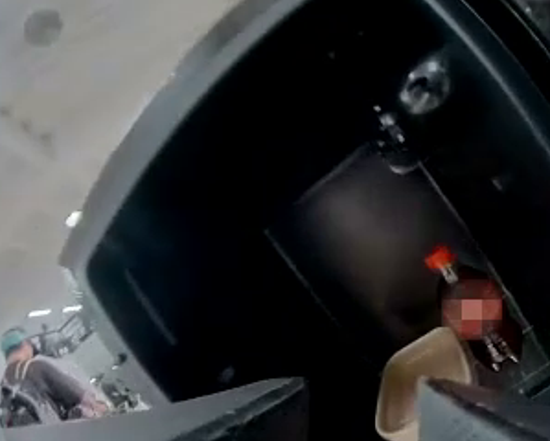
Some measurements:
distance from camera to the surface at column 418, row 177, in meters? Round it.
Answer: 0.41 meters
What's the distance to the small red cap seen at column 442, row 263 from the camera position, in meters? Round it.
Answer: 0.25 meters
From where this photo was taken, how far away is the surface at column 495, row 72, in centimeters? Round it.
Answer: 10 centimeters
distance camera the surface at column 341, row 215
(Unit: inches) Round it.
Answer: 19 inches
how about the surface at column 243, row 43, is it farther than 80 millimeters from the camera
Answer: Yes
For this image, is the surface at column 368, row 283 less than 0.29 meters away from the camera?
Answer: No
